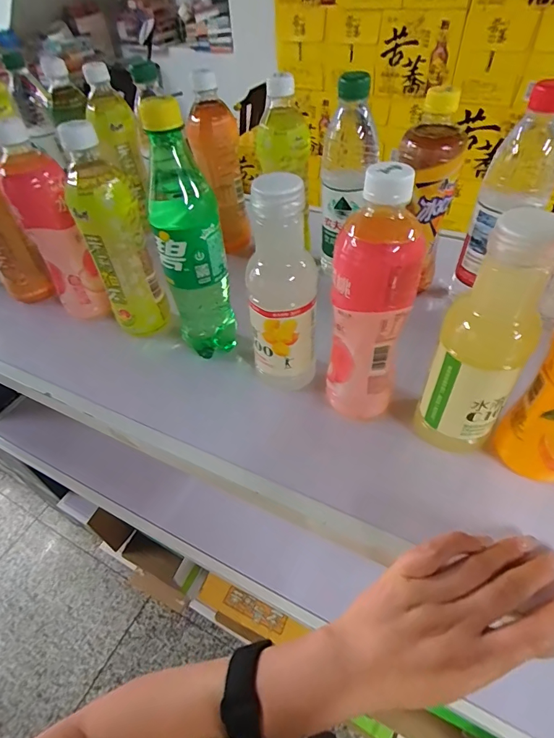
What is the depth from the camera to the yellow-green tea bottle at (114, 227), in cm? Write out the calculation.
Opposite edges: (67, 121), (156, 333)
True size parallel to the image plane ≈ 24.7 cm
Size in pixels = √((156 − 67)² + (333 − 121)²) = 230 px
Focal length ≈ 400 px
Distance = focal length × true size / size in pixels = 400 × 24.7 / 230 = 43.0 cm
